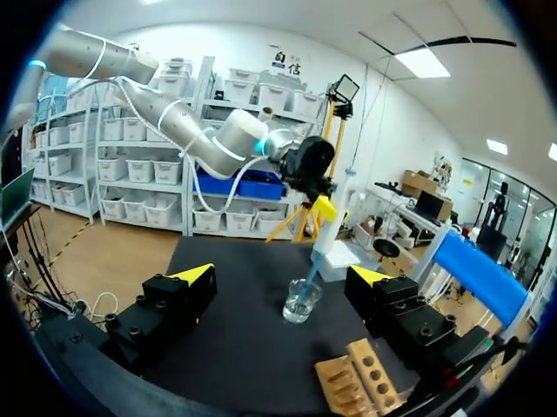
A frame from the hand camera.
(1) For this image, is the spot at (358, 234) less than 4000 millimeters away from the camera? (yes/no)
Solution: Yes
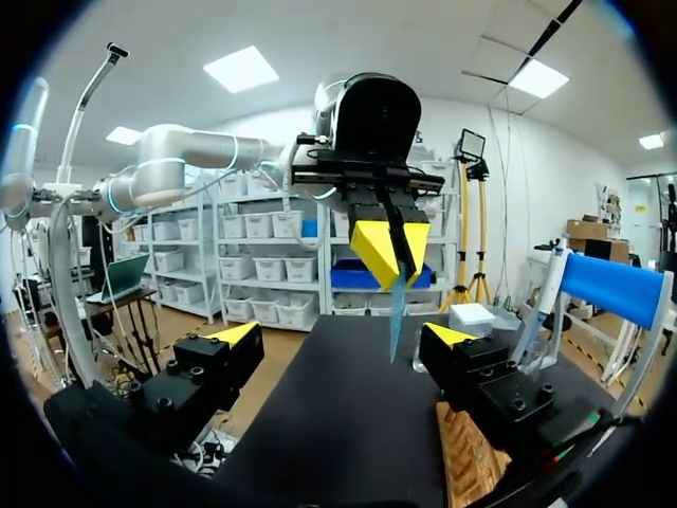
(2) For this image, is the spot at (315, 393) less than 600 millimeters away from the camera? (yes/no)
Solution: Yes
